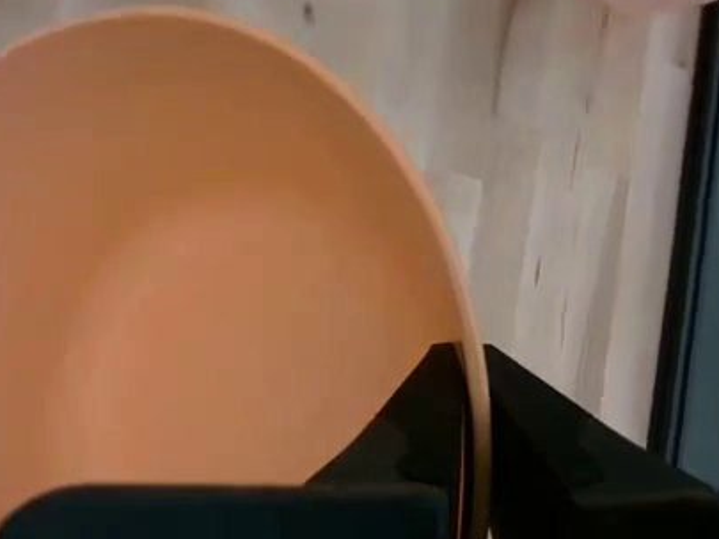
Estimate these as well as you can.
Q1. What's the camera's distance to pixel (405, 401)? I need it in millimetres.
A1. 78 millimetres

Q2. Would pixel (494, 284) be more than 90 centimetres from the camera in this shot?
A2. No

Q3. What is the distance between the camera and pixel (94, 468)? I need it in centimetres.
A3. 16.7 centimetres

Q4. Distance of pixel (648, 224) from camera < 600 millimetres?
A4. Yes

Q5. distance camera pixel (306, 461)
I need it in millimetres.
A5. 151 millimetres

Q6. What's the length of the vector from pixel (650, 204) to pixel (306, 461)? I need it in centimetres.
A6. 39.7 centimetres

